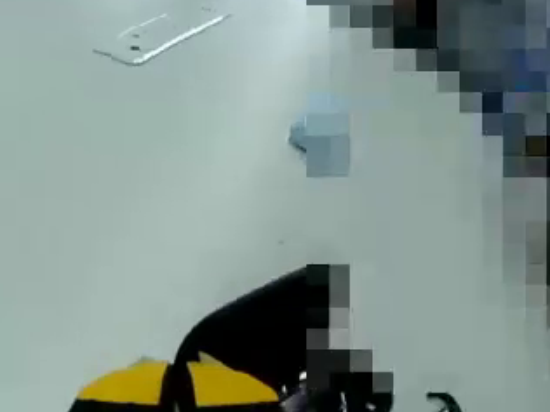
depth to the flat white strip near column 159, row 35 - 39.3 cm
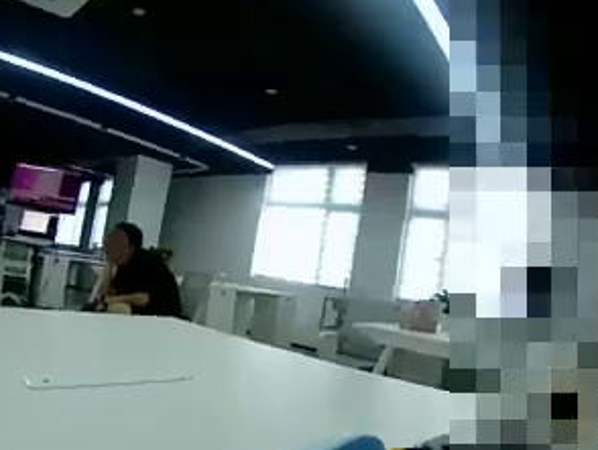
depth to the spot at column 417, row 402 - 72.1 cm
